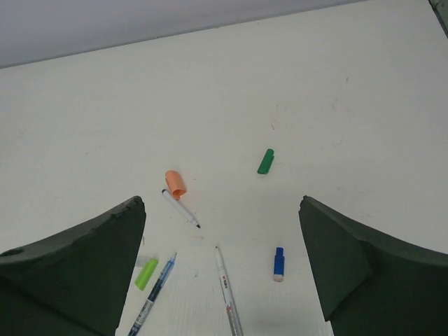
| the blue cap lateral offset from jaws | 7 centimeters to the right |
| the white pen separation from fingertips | 23 centimeters |
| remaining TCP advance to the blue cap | 4 centimeters |
